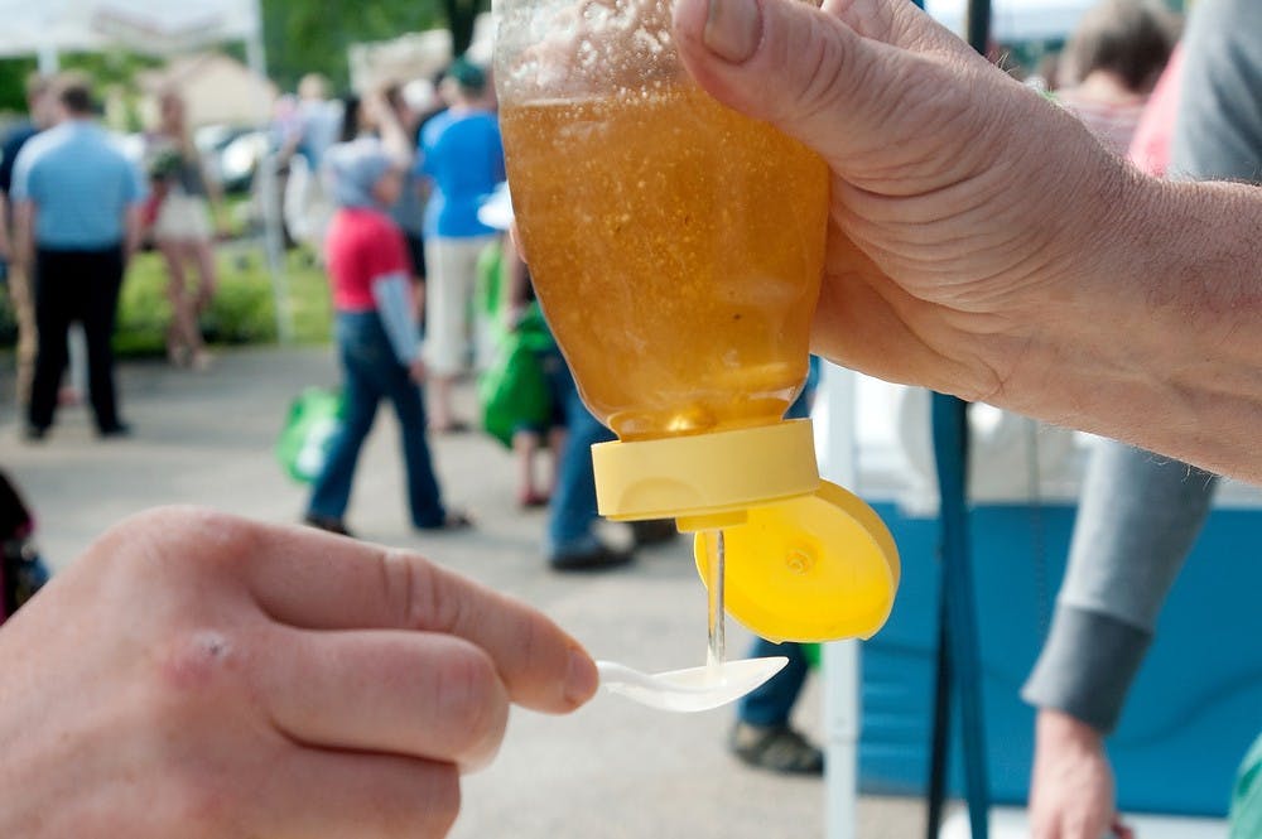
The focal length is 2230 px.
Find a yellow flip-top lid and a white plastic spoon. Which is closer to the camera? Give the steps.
Yellow flip-top lid: at (764, 526), depth ≈ 41.6 cm
White plastic spoon: at (689, 684), depth ≈ 37.8 cm
Compare the depths: 37.8 < 41.6
Closer: white plastic spoon
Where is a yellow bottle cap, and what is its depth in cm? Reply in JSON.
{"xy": [706, 473], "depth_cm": 38.5}
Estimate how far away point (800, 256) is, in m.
0.404
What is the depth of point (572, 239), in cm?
39.2
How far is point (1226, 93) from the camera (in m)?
0.588
